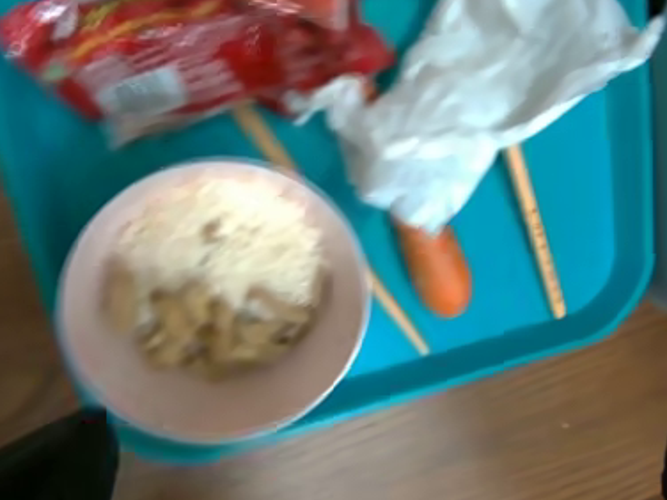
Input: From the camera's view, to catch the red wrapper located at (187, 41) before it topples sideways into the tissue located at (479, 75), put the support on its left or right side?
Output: Right.
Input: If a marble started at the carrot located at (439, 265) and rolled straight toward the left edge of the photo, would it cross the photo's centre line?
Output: Yes.
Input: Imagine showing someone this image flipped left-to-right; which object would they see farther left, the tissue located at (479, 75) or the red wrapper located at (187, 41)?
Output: The tissue.
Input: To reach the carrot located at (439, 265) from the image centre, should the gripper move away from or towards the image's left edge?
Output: Away from.
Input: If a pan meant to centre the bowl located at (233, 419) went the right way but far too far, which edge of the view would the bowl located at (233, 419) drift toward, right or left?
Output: Right.
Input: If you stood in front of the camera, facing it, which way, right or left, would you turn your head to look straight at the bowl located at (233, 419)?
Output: Right.
